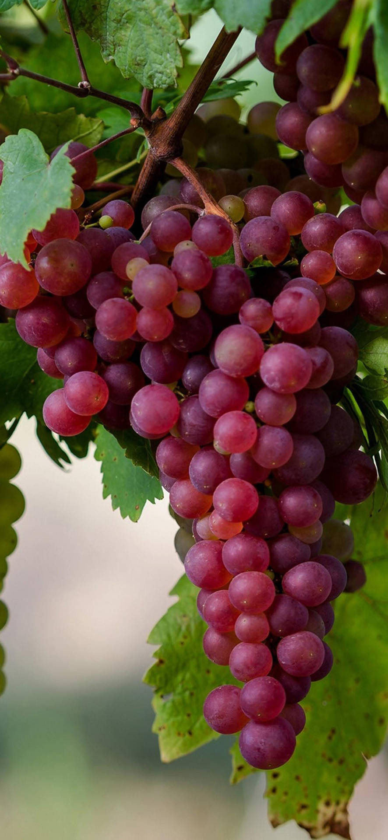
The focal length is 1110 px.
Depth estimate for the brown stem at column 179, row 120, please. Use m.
0.312

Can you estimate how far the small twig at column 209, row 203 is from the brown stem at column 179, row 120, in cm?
3.0

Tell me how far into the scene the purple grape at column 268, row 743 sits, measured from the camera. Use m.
0.279

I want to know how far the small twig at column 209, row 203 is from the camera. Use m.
0.299

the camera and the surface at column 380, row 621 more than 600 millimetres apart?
No

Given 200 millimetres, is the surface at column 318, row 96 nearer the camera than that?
No

